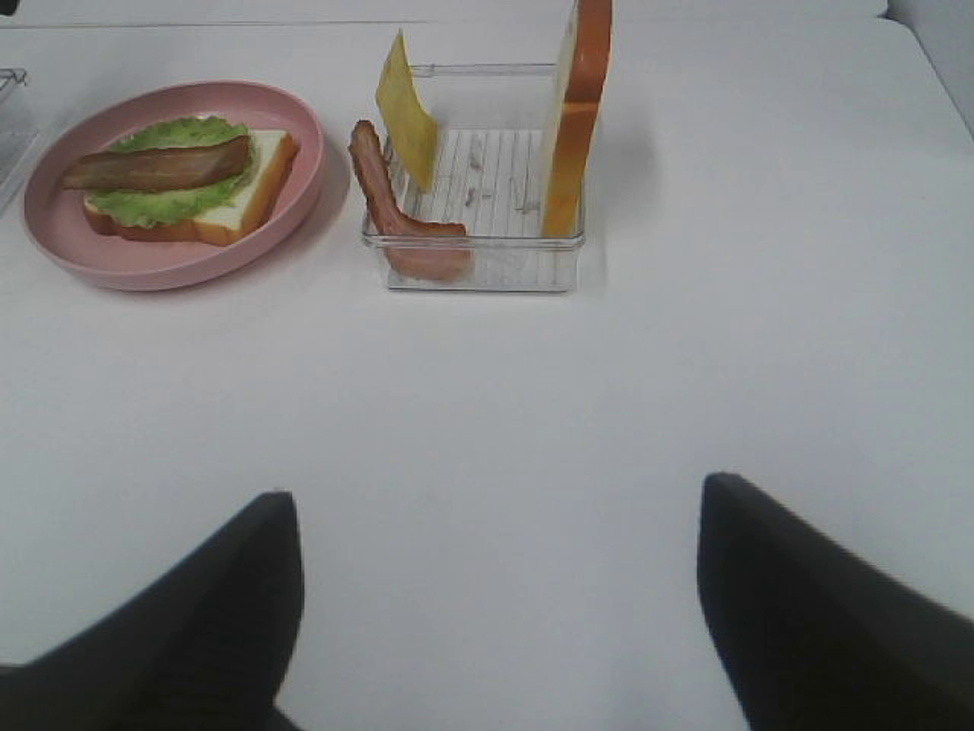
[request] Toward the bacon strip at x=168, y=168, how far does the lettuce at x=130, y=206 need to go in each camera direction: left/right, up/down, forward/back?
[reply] 18 millimetres to the right, 29 millimetres up, 18 millimetres forward.
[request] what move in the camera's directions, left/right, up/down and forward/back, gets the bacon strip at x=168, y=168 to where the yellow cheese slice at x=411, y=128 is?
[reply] 166 millimetres to the right, 30 millimetres up, 6 millimetres forward.
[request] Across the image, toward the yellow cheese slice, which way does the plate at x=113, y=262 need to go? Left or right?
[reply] Right.
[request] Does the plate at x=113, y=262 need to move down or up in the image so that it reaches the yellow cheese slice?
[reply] Up.
